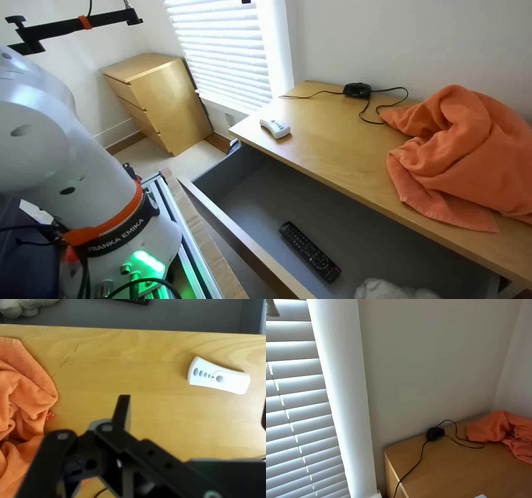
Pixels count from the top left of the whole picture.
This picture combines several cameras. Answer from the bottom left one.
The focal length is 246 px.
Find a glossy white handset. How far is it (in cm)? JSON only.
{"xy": [229, 379], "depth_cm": 53.0}
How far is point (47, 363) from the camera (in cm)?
54.5
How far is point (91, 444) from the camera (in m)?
0.11
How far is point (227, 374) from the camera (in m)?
0.53
